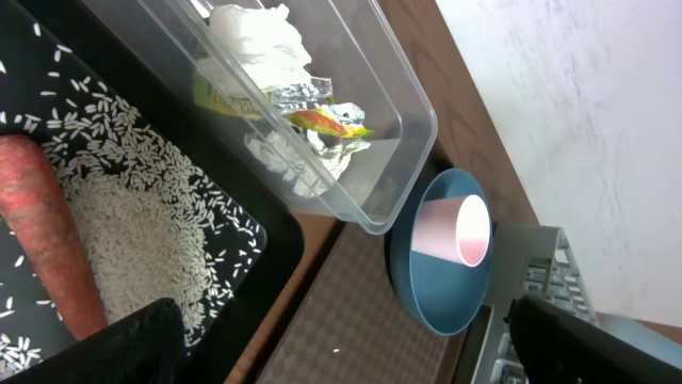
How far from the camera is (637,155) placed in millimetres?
552

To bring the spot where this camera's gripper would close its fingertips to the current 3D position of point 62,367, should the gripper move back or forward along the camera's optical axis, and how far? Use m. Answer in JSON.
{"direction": "back", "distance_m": 0.035}

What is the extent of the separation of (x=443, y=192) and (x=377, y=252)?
0.122m

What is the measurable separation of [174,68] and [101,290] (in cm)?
14.5

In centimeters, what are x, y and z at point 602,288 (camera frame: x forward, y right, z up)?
(89.9, 68.0, -25.1)

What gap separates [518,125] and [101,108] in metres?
0.608

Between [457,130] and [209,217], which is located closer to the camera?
[209,217]

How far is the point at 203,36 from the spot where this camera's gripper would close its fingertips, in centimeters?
14.7

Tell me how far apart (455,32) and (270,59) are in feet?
1.218

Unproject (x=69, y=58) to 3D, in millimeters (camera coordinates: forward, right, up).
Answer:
(205, -164, 80)

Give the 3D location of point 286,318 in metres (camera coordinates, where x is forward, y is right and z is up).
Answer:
(0.311, -0.052, -0.113)

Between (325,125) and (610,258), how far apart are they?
2.748ft

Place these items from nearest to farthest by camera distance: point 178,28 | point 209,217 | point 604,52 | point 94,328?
point 178,28, point 94,328, point 209,217, point 604,52

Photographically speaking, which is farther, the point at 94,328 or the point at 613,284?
the point at 613,284

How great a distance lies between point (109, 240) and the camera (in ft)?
0.705

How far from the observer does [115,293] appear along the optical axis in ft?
0.707

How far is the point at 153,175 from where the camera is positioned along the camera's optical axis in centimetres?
23.6

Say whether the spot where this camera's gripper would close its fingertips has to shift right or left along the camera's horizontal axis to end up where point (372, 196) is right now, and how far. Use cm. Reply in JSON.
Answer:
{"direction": "right", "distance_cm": 2.5}

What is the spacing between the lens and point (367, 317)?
1.250 feet

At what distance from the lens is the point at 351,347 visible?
365 mm

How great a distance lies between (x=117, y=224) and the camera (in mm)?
219

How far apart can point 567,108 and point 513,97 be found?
0.081 meters

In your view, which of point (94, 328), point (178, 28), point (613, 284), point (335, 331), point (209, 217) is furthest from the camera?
point (613, 284)

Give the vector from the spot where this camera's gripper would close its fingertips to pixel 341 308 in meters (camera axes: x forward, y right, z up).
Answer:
(0.260, -0.001, -0.085)

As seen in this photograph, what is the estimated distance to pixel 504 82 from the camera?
553 millimetres

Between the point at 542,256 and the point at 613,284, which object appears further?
the point at 613,284

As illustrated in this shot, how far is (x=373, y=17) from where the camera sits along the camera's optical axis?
0.257 metres
